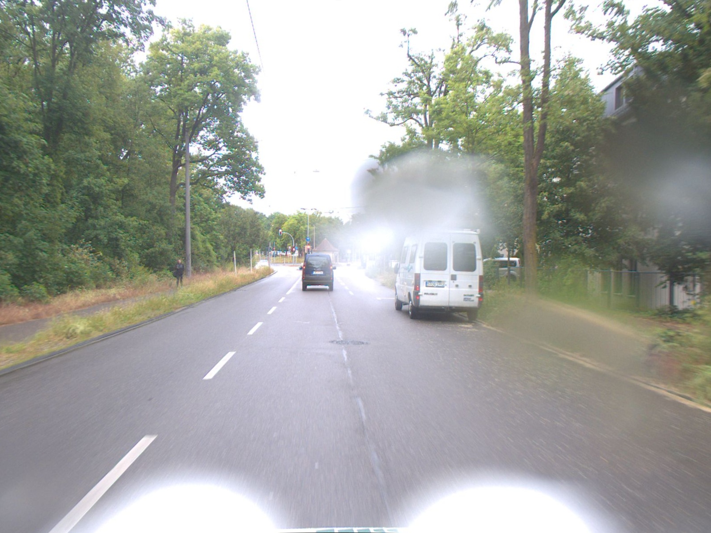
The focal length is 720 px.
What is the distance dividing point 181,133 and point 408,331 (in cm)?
4462

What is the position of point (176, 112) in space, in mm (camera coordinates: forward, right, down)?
(55063, -13862, -11358)

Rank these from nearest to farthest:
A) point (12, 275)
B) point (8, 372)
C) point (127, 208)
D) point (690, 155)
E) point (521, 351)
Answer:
point (8, 372)
point (521, 351)
point (690, 155)
point (12, 275)
point (127, 208)

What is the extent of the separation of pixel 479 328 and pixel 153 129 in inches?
1818

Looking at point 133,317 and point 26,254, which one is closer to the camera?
point 133,317

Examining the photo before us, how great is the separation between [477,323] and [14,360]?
11.8 metres

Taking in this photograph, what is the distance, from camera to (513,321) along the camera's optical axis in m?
17.5

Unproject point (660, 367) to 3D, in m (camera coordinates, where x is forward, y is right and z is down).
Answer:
(9.88, 4.14, 1.32)

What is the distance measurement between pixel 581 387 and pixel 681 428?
226 centimetres

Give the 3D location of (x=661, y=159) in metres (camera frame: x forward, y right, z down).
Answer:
(17.40, 7.34, -2.45)

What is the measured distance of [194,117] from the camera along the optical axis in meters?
56.7

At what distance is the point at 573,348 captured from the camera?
13.5 meters

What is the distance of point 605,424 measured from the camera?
7.24m

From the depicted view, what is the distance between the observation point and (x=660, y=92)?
58.7 feet

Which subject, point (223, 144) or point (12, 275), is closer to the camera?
point (12, 275)

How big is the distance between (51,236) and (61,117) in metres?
5.71

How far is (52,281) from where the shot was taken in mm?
28678

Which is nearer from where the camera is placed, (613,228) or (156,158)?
(613,228)

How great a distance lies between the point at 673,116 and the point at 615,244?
11.4 metres

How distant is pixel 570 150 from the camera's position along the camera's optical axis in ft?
93.3

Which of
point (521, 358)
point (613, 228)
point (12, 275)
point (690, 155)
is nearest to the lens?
point (521, 358)

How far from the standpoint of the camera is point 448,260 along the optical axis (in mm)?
19934

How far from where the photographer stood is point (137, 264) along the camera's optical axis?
41345 mm
